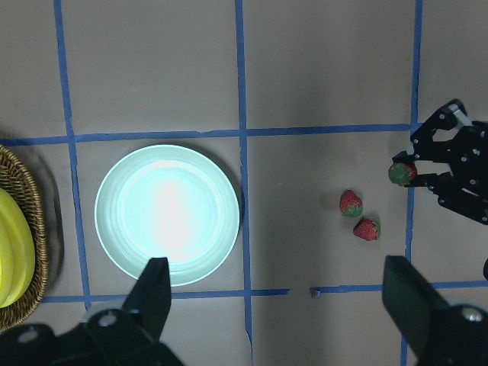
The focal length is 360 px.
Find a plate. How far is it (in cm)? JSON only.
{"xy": [166, 202], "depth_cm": 49.8}
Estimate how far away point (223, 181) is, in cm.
48.6
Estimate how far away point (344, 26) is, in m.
0.472
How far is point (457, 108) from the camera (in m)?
0.341
